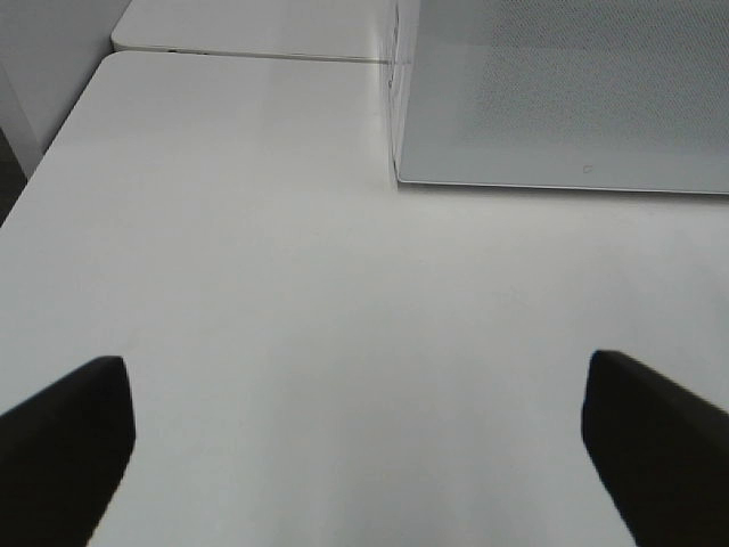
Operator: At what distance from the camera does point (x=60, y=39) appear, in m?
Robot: about 0.572 meters
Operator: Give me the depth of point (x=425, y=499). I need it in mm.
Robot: about 327 millimeters
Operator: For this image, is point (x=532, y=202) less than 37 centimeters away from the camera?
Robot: no
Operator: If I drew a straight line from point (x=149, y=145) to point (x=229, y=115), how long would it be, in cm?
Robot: about 8.5 centimeters
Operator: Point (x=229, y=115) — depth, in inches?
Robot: about 22.8 inches
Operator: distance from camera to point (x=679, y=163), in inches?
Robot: about 18.5 inches
